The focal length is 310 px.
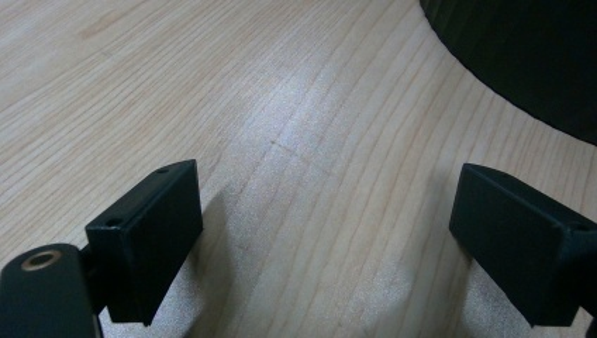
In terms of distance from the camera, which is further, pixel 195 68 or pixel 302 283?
pixel 195 68

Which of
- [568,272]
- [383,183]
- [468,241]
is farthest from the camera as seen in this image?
[383,183]

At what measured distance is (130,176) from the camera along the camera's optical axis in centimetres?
10.8

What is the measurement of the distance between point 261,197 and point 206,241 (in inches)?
0.90

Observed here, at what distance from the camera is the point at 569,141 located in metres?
0.116

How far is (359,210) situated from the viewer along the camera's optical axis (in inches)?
4.09

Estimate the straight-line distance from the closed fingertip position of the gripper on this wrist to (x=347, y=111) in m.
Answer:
0.032

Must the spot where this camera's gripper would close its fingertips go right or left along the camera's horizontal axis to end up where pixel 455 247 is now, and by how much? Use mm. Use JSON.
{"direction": "right", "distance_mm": 41}

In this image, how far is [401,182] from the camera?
10.9 centimetres

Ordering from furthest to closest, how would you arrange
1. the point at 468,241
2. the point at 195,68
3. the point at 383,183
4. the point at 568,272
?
1. the point at 195,68
2. the point at 383,183
3. the point at 468,241
4. the point at 568,272

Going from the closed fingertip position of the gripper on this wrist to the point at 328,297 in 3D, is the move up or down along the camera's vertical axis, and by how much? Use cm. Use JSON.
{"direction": "down", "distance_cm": 3.2}

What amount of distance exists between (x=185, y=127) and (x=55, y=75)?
0.065 m

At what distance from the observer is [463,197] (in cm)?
8.6

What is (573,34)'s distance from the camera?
0.298 feet

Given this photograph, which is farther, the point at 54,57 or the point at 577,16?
the point at 54,57

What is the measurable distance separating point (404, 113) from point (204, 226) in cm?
8.7

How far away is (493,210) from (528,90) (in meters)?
0.067

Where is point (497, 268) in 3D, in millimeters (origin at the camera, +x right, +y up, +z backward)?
(50, -25, -75)

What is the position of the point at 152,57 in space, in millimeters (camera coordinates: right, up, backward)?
(-63, 49, -133)

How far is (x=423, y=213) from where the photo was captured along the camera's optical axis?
0.340ft

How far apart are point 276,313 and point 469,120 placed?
102mm

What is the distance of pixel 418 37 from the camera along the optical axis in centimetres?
14.0

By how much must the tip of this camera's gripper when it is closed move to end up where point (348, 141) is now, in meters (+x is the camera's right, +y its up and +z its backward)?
(0.009, 0.017, -0.003)

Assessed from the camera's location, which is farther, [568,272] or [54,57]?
[54,57]

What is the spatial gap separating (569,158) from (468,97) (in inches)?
1.66

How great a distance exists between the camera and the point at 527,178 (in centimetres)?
11.0

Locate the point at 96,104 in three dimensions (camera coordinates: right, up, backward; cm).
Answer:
(-8.1, 2.6, -12.2)
